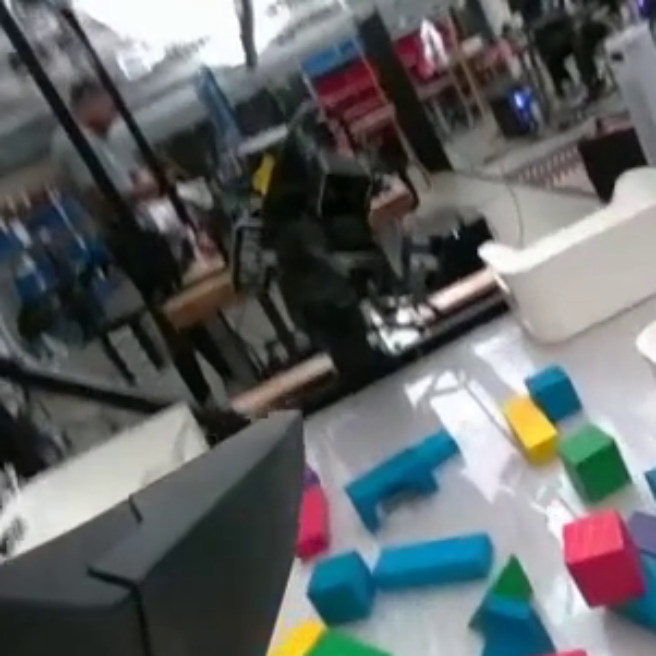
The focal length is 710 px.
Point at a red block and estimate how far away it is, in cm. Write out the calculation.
Position in the image: (602, 552)
Endpoints: (582, 517), (625, 603)
Span in pixels = √((625 − 582)² + (603 − 517)²) = 96 px
Physical span ≈ 4.3 cm
Distance = focal length × physical span / span in pixels = 710 × 4.3 / 96 = 31.8 cm
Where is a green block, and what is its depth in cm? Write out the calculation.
Position in the image: (596, 471)
Endpoints: (578, 431), (609, 494)
Span in pixels = √((609 − 578)² + (494 − 431)²) = 70 px
Physical span ≈ 4.2 cm
Distance = focal length × physical span / span in pixels = 710 × 4.2 / 70 = 42.6 cm
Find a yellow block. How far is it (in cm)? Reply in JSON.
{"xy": [528, 421], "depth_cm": 51.4}
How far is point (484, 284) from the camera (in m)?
0.846
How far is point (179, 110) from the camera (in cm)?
297.8
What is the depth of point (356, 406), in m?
0.723
